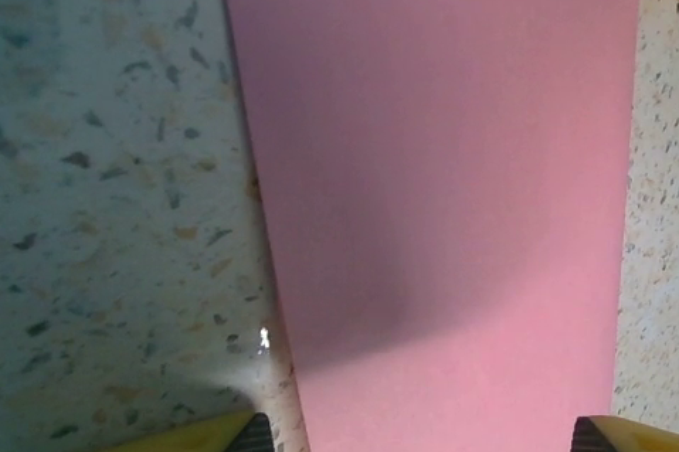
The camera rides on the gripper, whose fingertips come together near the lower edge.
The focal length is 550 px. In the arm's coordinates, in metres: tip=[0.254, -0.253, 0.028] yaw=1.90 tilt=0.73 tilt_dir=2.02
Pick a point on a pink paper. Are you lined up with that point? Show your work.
Pink paper: pixel (437, 47)
Where the gripper would land if it went straight down: (358, 389)
Gap right in the image ~ 0.019 m
Gap up in the image ~ 0.061 m
Image right, in the arm's axes = (cos(yaw), sin(yaw)) = (cos(1.90), sin(1.90)) = (-0.323, 0.946)
Image up, in the arm's axes = (-sin(yaw), cos(yaw)) = (-0.946, -0.323)
Move = gap right * image right + gap up * image up = 0.019 * (-0.323, 0.946) + 0.061 * (-0.946, -0.323) = (-0.064, -0.002) m
New position = tip + move = (0.254, -0.253) + (-0.064, -0.002) = (0.190, -0.255) m
Distance to move = sqrt((-0.064)**2 + (-0.002)**2) = 0.064 m
Lined up (within 0.02 m)? 0.064 >= 0.02, so no
